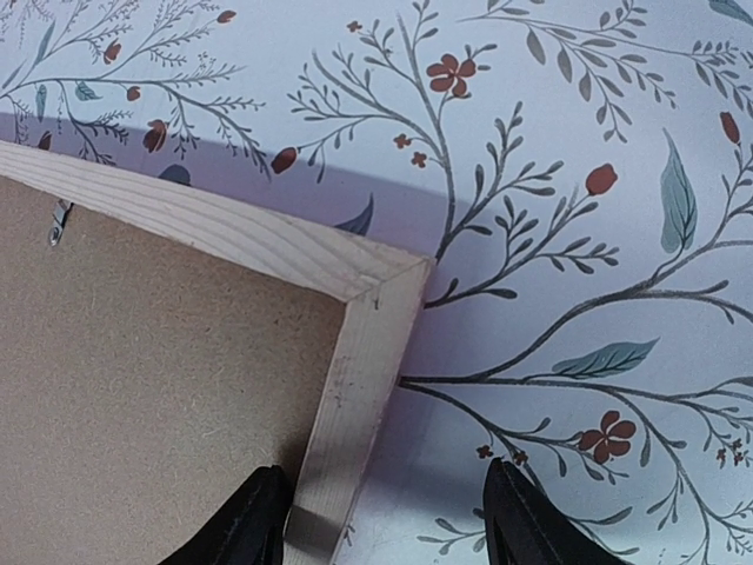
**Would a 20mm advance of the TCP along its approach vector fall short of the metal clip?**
yes

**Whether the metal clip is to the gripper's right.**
no

